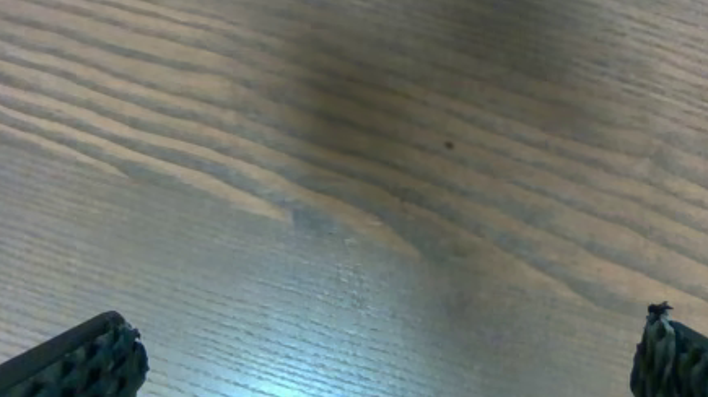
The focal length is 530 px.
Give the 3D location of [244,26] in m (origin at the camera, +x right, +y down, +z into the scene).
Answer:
(-0.050, -0.080, 0.245)

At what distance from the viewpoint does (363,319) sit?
9.18 inches

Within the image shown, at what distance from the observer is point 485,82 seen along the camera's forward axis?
0.24 m

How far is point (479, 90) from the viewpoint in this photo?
238 millimetres

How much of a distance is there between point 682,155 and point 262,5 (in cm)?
20.7

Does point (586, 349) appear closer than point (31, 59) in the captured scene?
Yes

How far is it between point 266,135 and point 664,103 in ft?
0.61

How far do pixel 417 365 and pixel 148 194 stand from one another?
0.14m

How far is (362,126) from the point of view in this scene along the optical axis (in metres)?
0.24

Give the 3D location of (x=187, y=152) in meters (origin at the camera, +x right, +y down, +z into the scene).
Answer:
(-0.074, -0.021, 0.242)

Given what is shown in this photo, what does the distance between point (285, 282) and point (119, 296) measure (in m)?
0.07

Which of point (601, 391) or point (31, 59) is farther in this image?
point (31, 59)

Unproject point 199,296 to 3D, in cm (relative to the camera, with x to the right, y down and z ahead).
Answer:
(-6.6, 4.2, 23.7)

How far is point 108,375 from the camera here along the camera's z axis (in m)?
0.09

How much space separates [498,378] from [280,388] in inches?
3.69

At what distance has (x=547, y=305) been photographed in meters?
0.23

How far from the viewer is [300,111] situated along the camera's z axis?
0.24 metres

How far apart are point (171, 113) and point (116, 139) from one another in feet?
0.09

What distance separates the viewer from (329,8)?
0.800 ft

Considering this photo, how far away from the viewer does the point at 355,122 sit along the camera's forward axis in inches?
9.43
